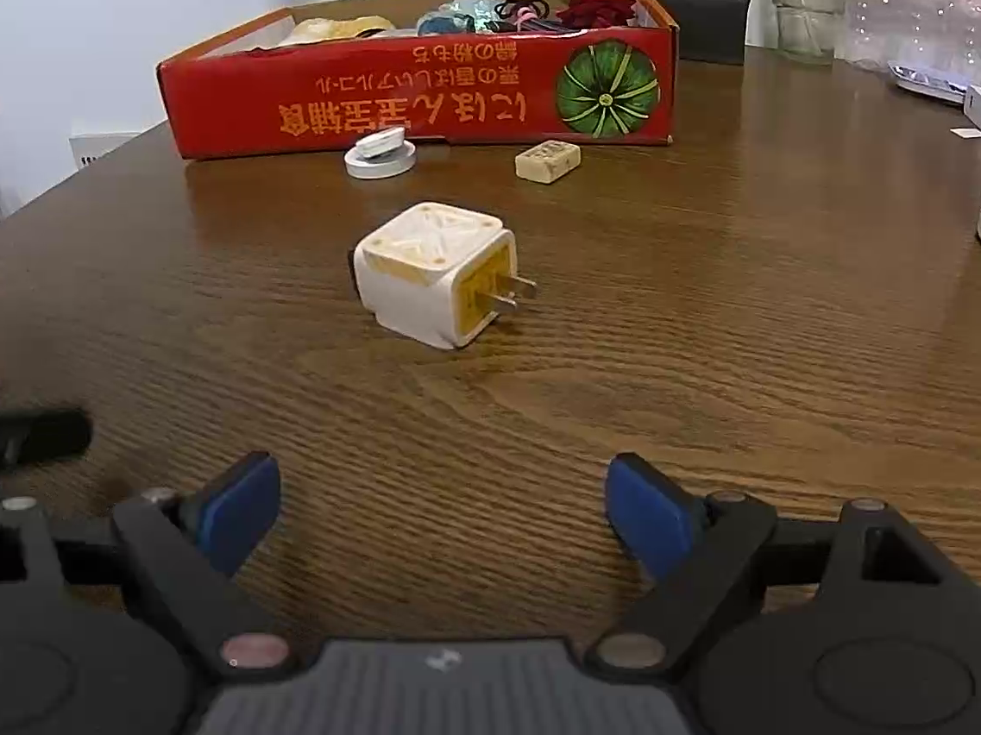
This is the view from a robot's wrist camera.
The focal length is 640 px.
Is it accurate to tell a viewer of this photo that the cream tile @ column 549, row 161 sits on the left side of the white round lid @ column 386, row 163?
no
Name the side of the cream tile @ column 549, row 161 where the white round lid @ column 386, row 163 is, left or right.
left
